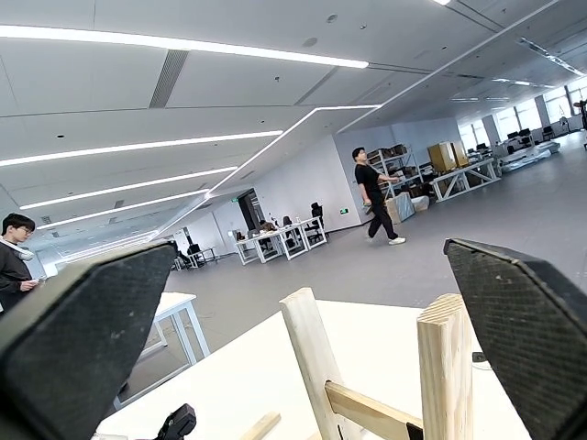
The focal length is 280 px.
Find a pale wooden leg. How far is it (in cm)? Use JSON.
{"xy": [443, 324], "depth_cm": 15.3}
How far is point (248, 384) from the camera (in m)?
0.600
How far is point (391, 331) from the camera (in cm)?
59.3
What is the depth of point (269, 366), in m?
0.639
